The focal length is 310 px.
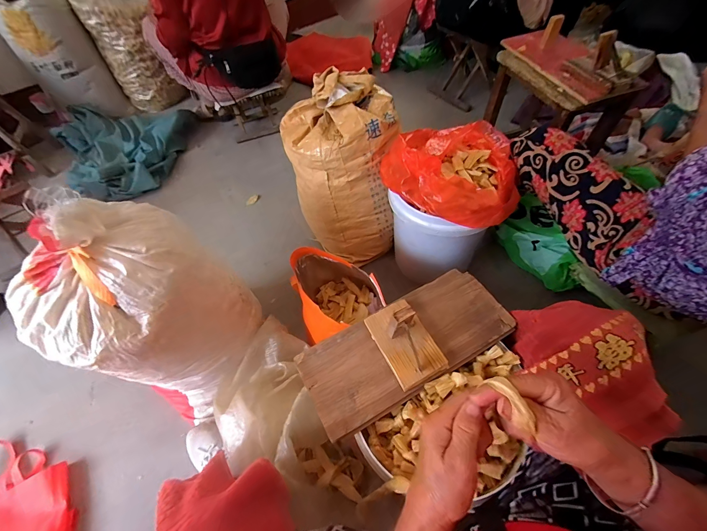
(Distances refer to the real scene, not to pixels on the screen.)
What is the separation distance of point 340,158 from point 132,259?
0.516m

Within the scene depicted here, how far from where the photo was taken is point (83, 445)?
82.1 centimetres

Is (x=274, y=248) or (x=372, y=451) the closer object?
(x=372, y=451)

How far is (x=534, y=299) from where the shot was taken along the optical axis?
98.8 centimetres

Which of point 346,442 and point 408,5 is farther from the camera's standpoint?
point 408,5

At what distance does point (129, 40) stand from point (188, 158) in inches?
28.17

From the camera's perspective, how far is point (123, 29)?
1549 millimetres

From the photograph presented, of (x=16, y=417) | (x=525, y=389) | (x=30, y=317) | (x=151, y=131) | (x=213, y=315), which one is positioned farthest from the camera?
(x=151, y=131)

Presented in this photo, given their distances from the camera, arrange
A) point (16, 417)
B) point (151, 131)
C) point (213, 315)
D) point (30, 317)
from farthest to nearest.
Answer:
point (151, 131)
point (16, 417)
point (213, 315)
point (30, 317)

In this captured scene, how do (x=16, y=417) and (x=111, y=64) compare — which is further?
(x=111, y=64)

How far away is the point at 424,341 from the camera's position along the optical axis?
55.1cm

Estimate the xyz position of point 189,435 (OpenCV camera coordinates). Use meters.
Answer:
(-0.412, 0.425, 0.775)

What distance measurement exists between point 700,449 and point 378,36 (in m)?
2.205

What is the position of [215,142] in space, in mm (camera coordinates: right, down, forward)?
(-703, -628, 1574)

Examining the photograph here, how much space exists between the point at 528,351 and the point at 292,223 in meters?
0.878

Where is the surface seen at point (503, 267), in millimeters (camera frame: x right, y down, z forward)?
(503, 6, 1041)

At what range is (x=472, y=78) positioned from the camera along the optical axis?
164.1 centimetres

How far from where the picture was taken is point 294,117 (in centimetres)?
92.8

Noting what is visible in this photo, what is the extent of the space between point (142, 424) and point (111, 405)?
110mm

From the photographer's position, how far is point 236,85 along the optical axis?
4.315ft

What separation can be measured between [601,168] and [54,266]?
1074mm

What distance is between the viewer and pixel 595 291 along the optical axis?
718 mm

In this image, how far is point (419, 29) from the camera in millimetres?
1683
